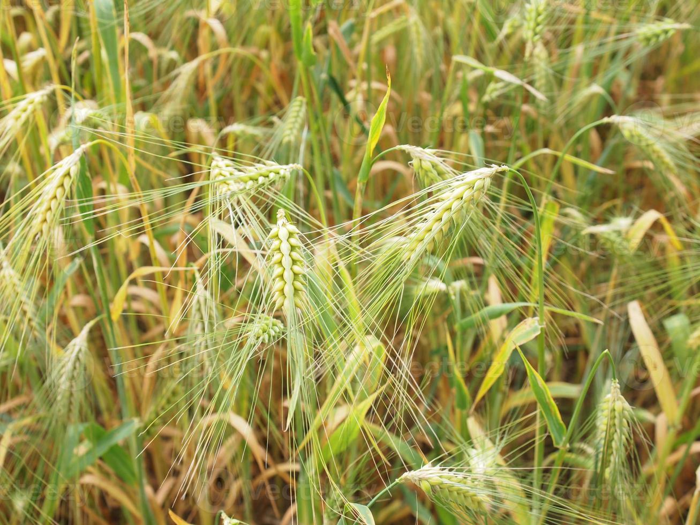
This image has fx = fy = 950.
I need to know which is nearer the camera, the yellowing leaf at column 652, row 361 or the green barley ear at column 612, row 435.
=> green barley ear
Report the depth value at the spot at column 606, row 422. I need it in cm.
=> 55.8
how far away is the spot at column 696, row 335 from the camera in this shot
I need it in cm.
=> 64.4
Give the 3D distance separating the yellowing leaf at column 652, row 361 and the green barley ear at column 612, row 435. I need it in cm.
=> 10.5
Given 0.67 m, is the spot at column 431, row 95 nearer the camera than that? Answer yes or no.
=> no
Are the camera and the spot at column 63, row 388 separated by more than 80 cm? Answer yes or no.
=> no
